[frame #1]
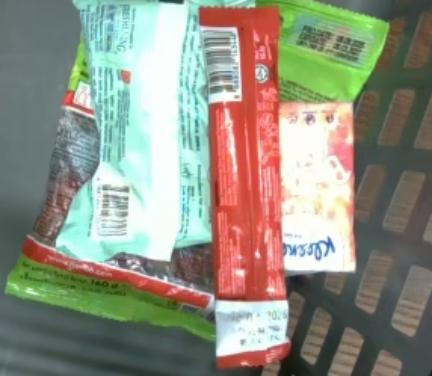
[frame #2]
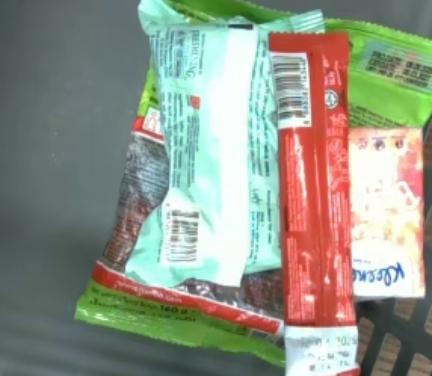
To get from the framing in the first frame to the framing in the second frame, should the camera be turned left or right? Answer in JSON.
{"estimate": "left"}
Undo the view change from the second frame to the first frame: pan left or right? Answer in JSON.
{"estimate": "left"}
